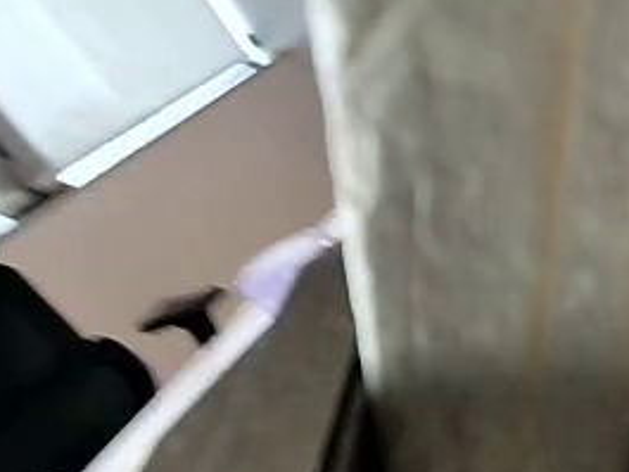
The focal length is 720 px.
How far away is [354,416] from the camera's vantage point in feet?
0.205

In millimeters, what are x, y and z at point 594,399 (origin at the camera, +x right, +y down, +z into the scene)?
(24, 14, 60)

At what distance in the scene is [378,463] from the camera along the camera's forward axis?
67mm

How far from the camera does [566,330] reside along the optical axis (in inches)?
2.25

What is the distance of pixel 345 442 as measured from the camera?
0.199 ft

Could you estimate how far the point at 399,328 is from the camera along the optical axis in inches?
2.38

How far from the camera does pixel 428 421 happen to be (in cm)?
6.4

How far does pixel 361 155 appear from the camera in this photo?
5.6cm

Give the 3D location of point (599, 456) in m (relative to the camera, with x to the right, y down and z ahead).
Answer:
(0.026, 0.020, 0.062)

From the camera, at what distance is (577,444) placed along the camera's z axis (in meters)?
0.062

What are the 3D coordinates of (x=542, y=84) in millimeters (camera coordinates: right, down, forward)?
(17, -11, 51)

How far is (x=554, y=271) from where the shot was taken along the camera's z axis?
5.6 cm

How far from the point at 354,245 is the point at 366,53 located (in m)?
0.016
